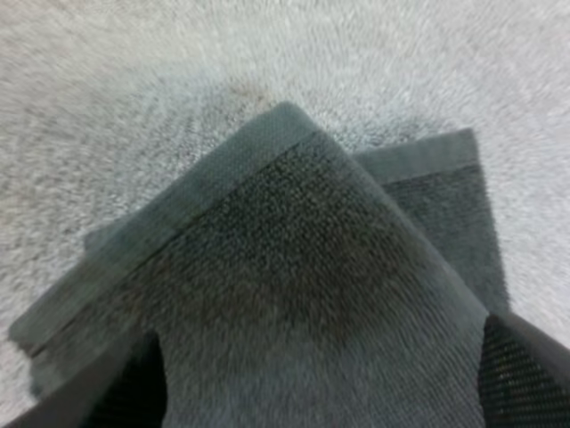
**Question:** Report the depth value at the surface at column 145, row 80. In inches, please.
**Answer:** 8.7

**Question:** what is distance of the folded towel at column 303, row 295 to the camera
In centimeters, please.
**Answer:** 18.1

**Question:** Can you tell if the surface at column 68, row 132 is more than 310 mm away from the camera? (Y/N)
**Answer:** N

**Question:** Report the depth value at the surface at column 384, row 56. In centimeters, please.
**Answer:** 22.0

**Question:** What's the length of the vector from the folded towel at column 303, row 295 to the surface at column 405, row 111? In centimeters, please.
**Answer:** 9.0

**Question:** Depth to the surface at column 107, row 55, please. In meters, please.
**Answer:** 0.220

